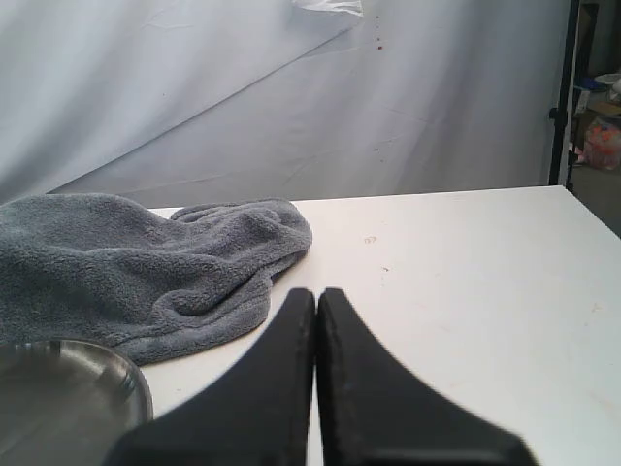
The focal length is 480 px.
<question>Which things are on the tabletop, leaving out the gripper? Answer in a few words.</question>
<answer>A crumpled cloth and a rounded metallic item</answer>
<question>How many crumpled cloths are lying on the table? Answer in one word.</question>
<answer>One</answer>
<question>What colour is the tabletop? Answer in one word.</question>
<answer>White</answer>
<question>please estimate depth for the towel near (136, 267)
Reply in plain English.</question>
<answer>Somewhere near 46 centimetres.</answer>
